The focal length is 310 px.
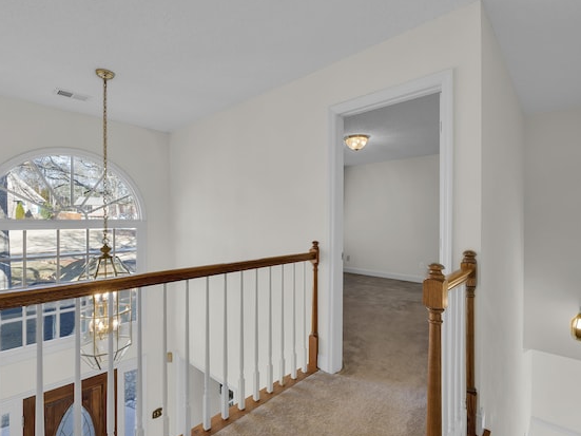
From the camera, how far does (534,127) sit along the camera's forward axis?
12.6 feet

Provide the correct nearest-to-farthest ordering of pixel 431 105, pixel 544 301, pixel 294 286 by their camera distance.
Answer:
1. pixel 294 286
2. pixel 431 105
3. pixel 544 301

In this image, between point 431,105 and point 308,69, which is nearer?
point 308,69

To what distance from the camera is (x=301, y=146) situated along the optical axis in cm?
266

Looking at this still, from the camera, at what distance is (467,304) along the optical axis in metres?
1.80

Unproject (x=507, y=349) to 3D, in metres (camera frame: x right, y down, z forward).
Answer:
(1.75, 1.06, 2.55)

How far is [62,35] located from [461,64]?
2554 millimetres

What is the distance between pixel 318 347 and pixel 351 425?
2.34 feet

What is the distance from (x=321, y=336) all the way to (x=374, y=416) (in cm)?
70

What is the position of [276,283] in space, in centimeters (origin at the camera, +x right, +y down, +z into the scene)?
(-13, 61, 289)

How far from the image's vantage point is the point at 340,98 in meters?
2.40

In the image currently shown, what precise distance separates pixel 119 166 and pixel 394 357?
382cm

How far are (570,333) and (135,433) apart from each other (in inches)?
177

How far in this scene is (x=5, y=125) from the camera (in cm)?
309

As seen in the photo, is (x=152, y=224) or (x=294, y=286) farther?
(x=152, y=224)

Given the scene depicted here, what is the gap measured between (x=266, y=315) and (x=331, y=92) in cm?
207

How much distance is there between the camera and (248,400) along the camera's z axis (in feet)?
6.82

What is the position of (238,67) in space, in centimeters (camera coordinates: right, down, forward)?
(-42, -123, 252)

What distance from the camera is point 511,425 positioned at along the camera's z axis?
2646 millimetres

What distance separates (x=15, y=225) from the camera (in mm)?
3187

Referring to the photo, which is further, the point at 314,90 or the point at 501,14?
the point at 314,90

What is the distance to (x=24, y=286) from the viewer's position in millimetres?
3334

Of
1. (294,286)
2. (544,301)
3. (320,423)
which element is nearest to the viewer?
(320,423)
